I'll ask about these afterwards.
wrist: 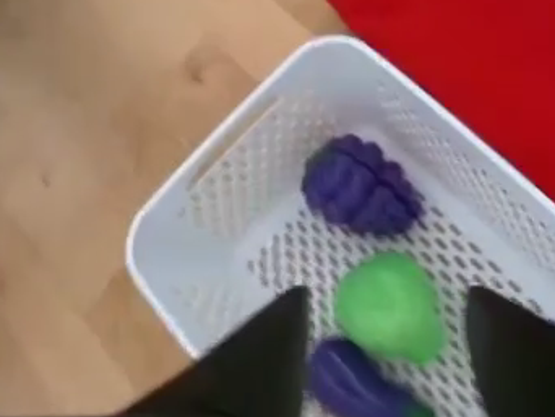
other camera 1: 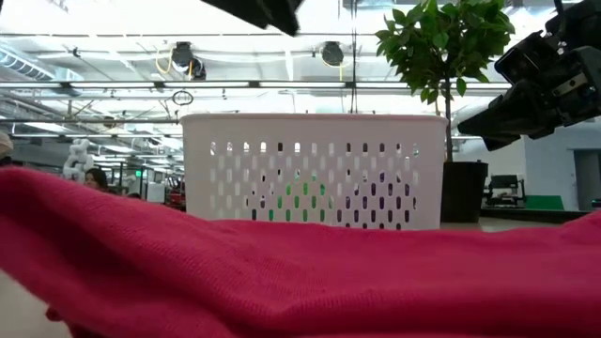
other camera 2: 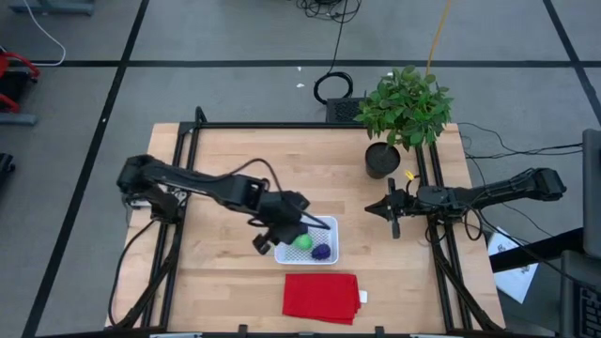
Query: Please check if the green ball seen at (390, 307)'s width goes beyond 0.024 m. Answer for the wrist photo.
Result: yes
